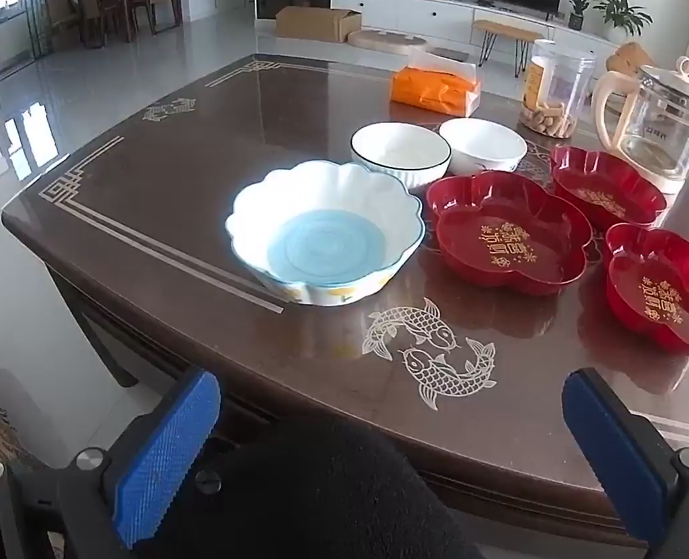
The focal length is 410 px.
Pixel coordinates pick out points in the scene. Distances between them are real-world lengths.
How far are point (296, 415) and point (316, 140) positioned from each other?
0.41 metres

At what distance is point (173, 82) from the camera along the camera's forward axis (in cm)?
234.8

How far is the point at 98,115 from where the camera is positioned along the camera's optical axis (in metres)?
2.10

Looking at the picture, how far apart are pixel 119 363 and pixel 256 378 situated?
58.0 centimetres

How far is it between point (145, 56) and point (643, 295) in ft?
12.65

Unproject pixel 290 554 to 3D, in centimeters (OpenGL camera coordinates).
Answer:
(-3.3, -14.6, -18.0)

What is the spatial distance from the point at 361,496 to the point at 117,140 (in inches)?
25.85

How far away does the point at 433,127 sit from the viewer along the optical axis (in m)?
0.60

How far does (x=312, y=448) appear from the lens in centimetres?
23.7

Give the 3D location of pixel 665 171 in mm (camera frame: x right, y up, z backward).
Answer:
(522, 172, -496)

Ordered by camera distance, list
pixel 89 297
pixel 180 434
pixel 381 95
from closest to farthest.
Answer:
pixel 180 434 < pixel 89 297 < pixel 381 95

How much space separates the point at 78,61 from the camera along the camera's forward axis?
314.1 centimetres

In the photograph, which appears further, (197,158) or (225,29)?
(225,29)

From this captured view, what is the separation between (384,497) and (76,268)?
396 millimetres

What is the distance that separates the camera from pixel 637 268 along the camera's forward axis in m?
0.38

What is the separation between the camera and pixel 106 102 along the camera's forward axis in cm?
222.1

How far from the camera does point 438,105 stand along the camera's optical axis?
0.63 metres

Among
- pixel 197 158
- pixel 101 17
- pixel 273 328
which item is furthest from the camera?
pixel 101 17

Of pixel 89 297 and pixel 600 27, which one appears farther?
pixel 600 27

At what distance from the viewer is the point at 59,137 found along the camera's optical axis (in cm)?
194.9

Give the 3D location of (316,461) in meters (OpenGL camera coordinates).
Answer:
(-0.019, -0.110, -0.228)

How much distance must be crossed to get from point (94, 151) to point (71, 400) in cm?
62.3

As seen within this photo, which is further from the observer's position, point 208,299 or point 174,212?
point 174,212
